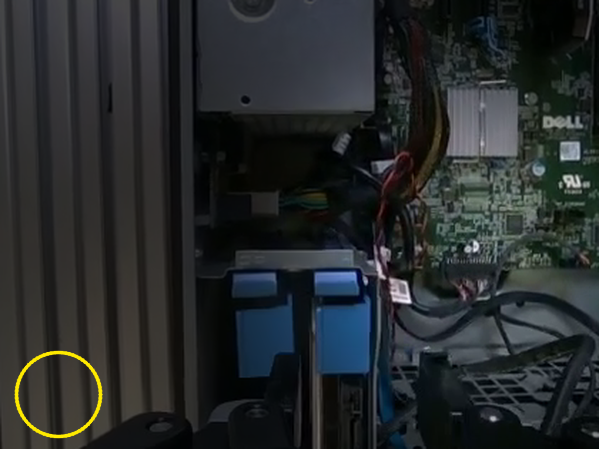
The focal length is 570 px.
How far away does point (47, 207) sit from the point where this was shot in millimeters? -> 369
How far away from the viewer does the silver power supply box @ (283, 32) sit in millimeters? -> 196
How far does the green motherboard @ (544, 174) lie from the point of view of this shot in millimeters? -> 348
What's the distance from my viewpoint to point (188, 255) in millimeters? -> 199
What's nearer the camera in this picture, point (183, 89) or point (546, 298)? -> point (183, 89)
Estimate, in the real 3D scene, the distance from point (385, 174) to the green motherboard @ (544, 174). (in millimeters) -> 126
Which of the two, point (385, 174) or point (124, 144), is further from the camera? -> point (124, 144)
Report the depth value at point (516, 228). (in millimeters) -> 349
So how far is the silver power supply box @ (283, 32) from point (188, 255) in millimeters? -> 85
